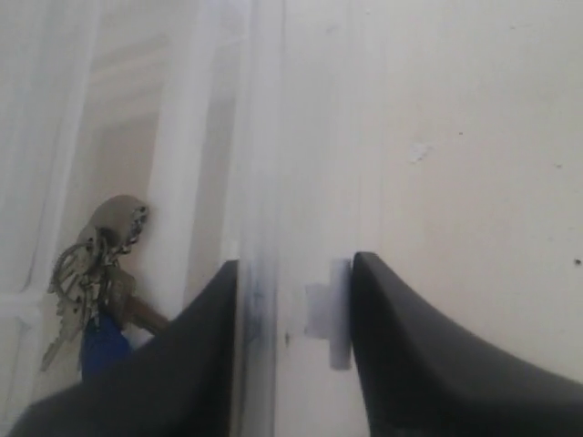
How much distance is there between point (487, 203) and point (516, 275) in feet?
0.108

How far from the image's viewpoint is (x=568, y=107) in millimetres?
193

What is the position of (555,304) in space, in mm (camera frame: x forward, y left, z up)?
(180, -105, -42)

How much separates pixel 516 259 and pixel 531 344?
0.111 ft

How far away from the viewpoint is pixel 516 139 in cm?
20.1

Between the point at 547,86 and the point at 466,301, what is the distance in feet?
0.331

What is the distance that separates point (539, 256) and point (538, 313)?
0.023 meters

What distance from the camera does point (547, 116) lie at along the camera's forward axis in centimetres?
19.6

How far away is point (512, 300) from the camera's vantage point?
0.615 feet

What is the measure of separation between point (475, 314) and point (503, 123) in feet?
0.284

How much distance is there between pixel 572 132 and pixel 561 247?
0.160 ft

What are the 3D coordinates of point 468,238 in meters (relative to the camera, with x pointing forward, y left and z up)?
(0.202, -0.080, -0.018)

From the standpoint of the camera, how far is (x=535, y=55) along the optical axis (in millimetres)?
205

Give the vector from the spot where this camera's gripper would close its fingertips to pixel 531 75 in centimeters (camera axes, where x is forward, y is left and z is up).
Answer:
(8.4, -10.7, 8.7)

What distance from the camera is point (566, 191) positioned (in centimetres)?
18.6

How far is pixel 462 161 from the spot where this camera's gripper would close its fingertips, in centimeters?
13.1

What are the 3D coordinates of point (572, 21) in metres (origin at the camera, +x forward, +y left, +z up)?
(0.200, -0.125, 0.078)

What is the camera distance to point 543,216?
0.189 m

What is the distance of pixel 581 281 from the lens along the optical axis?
0.580ft

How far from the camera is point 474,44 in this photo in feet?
0.727
